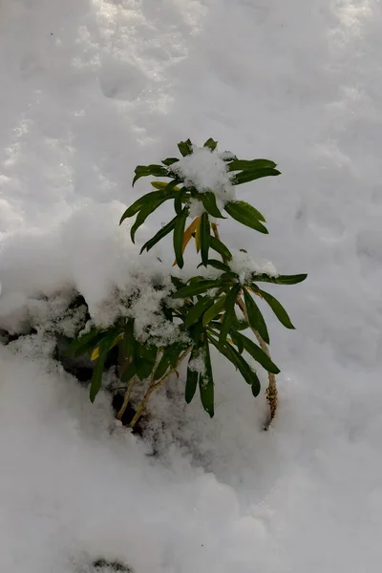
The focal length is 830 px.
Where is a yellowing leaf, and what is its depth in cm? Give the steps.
Position in the image: (188, 235)
Opposite edges: (173, 265), (198, 217)
Size in the image = sqrt((198 - 173)^2 + (265 - 217)^2) = 54 px
Actual size ≈ 5.9 cm
Depth = focal length * actual size / size in the image = 830 * 5.9 / 54 = 90.7 cm
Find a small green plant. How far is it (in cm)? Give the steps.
Position in the image: (201, 293)
Opposite edges: (133, 425), (216, 144)
Size in the image = sqrt((216 - 133)^2 + (425 - 144)^2) = 293 px
Actual size ≈ 30.6 cm
Depth = focal length * actual size / size in the image = 830 * 30.6 / 293 = 86.7 cm
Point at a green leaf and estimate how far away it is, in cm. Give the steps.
Position in the image: (207, 383)
Opposite edges: (205, 339), (210, 416)
Size in the image = sqrt((210 - 205)^2 + (416 - 339)^2) = 77 px
Actual size ≈ 8.3 cm
Depth = focal length * actual size / size in the image = 830 * 8.3 / 77 = 89.5 cm
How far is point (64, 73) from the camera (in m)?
1.252
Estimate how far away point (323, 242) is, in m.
1.122
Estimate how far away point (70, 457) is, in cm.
90.1
